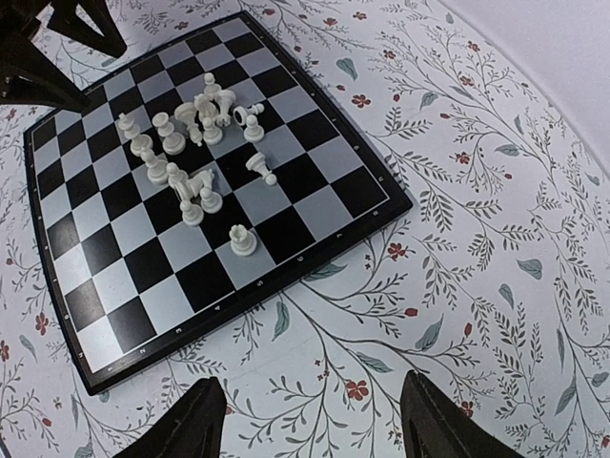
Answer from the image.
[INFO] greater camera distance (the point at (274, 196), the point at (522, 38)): the point at (522, 38)
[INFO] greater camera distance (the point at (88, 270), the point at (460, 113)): the point at (460, 113)
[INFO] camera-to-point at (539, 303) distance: 23 centimetres
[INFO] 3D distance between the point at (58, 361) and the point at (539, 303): 41 centimetres
